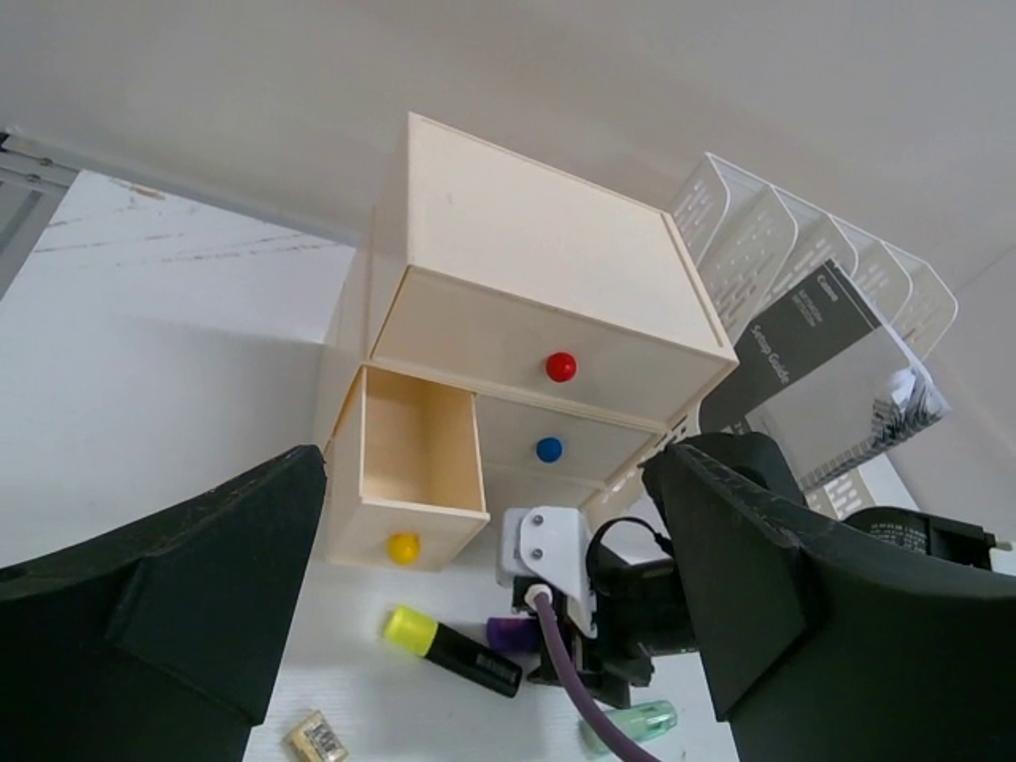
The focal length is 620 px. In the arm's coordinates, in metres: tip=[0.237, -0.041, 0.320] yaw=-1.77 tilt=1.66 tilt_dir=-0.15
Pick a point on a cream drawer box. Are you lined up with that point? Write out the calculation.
Cream drawer box: pixel (510, 262)
Spot straight below the gripper: below the image
Offset right in the image ≈ 0.042 m
Offset up in the image ≈ 0.212 m
Image right, in the arm's axes = (cos(yaw), sin(yaw)) = (cos(-1.77), sin(-1.77)) = (-0.198, -0.980)
Image up, in the arm's axes = (-sin(yaw), cos(yaw)) = (0.980, -0.198)
Move = offset right × image right + offset up × image up = 0.042 × (-0.198, -0.980) + 0.212 × (0.980, -0.198) = (0.199, -0.083) m
New position = tip + move = (0.237, -0.041) + (0.199, -0.083) = (0.436, -0.124) m
Length of the move = √(0.199² + (-0.083)²) = 0.216 m
Lined up (within 0.02 m)? 0.216 ≥ 0.02, so no
